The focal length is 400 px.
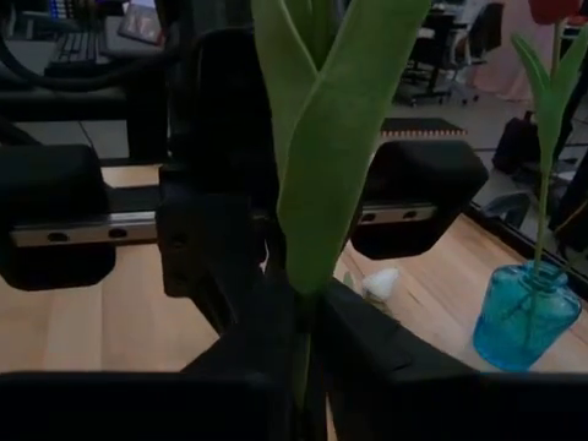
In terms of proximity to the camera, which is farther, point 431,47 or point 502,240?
point 431,47

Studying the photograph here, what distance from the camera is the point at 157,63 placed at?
0.564 ft

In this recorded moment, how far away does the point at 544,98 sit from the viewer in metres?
0.32

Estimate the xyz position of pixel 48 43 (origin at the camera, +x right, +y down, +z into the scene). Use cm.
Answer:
(-60.2, -43.4, 92.7)

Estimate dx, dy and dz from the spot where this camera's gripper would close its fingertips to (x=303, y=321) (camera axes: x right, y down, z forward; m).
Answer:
(-0.001, 0.006, -0.012)

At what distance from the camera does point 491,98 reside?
16.702 ft

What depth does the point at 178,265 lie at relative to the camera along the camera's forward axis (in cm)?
13.4

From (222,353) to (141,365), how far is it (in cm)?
30.3

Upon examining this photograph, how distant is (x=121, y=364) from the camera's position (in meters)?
0.32

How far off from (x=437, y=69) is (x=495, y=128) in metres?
1.05

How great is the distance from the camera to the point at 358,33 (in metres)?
0.07

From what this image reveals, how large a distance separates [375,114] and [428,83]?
510.5cm

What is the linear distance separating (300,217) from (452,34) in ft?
16.70

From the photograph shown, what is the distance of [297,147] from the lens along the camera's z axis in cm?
8.3

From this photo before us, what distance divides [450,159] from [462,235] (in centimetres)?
45.3

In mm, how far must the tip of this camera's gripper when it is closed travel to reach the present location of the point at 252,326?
38

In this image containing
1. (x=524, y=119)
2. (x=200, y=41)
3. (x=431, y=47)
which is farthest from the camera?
(x=431, y=47)

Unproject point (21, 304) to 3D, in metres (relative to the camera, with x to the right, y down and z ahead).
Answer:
(-0.262, 0.081, 0.361)

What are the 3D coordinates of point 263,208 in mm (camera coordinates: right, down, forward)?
(-11, -4, 147)

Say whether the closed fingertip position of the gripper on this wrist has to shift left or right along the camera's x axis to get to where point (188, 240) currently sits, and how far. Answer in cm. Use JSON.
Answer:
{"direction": "left", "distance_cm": 3.8}

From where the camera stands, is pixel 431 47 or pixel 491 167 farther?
pixel 431 47

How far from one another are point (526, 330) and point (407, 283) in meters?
0.13

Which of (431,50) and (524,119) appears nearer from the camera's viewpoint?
(524,119)

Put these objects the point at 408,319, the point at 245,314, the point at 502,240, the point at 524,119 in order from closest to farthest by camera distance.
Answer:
the point at 245,314 → the point at 408,319 → the point at 502,240 → the point at 524,119

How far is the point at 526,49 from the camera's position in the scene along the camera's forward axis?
32.3 cm

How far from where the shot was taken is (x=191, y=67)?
127mm

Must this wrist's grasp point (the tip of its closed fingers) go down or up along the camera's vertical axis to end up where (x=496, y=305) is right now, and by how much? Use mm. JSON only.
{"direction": "down", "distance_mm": 57}
